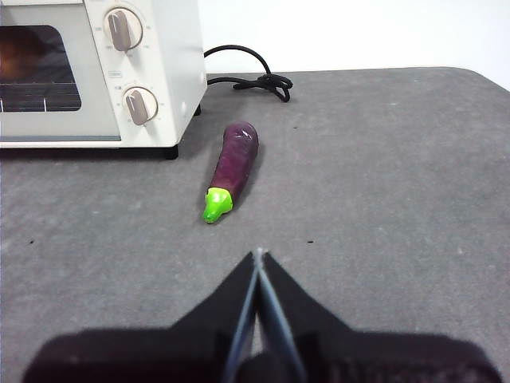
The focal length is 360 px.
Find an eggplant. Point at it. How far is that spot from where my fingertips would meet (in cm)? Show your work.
Where the fingertips would meet: pixel (261, 259), depth ≈ 13.4 cm
Eggplant: pixel (240, 149), depth ≈ 39.0 cm
Ahead = object depth - fingertip depth = 39.0 - 13.4 = 25.6 cm
Right of the fingertips ≈ -2.3 cm
Down from the fingertips ≈ -7.0 cm
Total distance = √(ahead² + right² + down²) = √(25.6² + (-2.3)² + (-7.0)²) = 26.6 cm
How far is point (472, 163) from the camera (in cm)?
42.5
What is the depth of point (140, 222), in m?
0.34
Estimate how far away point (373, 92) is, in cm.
63.6
